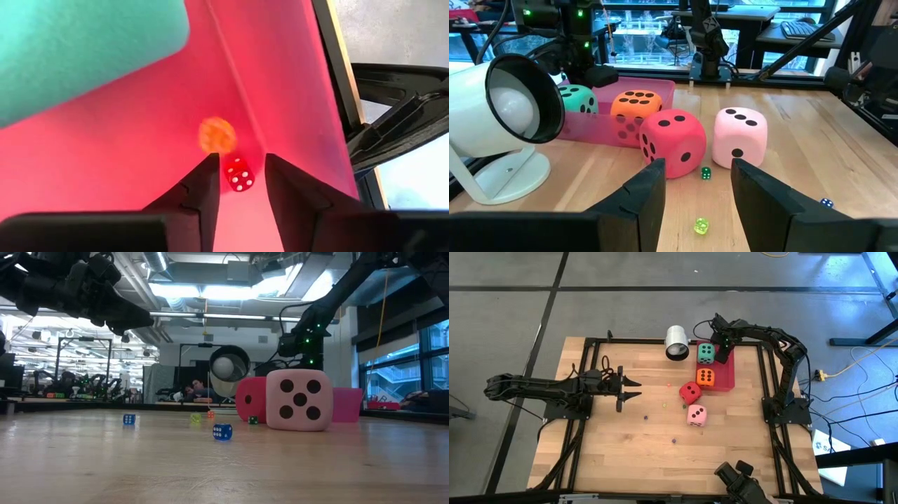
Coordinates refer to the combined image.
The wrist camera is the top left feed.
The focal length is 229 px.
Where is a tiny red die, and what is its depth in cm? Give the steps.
Location: (239, 174)
Edge pixels: (228, 181), (249, 169)
Size in the image = √((249 − 228)² + (181 − 169)²) = 24 px
Physical size ≈ 1.3 cm
Distance from the camera = focal length × physical size / size in the image = 229 × 1.3 / 24 = 12.4 cm
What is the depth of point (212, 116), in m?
0.115
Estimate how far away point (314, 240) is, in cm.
6.2
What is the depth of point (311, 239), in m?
0.063
